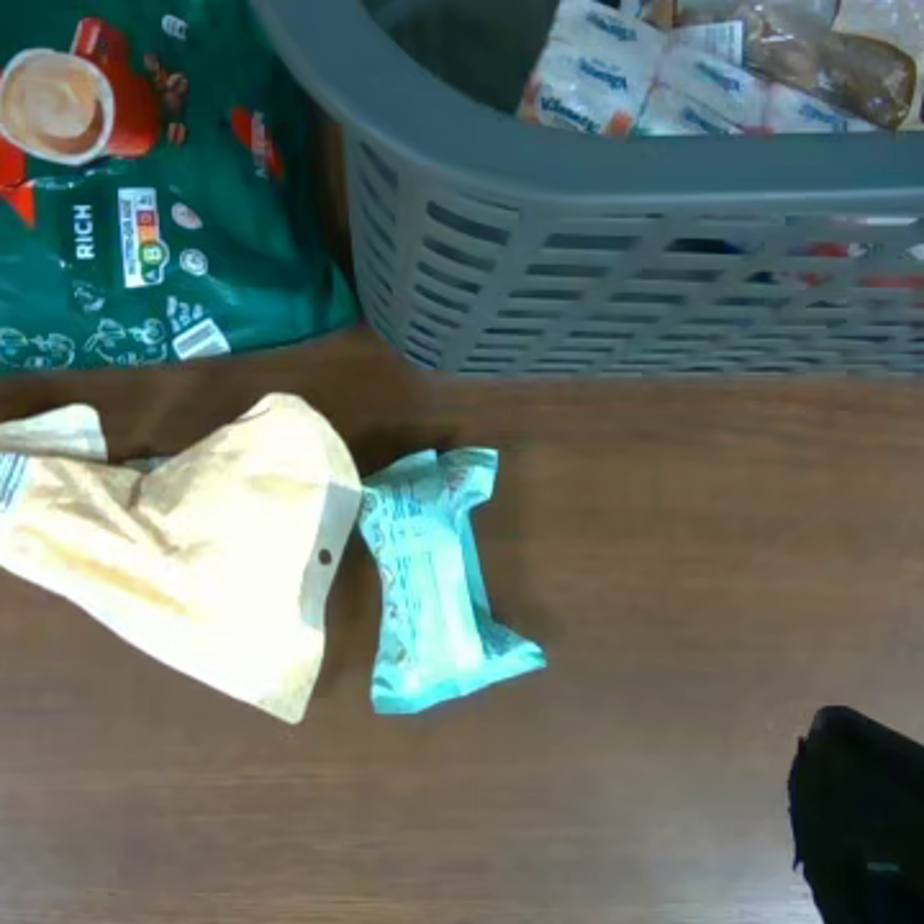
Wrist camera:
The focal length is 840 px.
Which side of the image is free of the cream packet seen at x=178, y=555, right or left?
Right.
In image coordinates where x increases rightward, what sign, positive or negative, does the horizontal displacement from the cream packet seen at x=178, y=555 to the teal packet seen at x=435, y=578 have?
Positive.
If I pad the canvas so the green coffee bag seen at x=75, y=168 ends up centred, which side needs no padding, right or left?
Right.
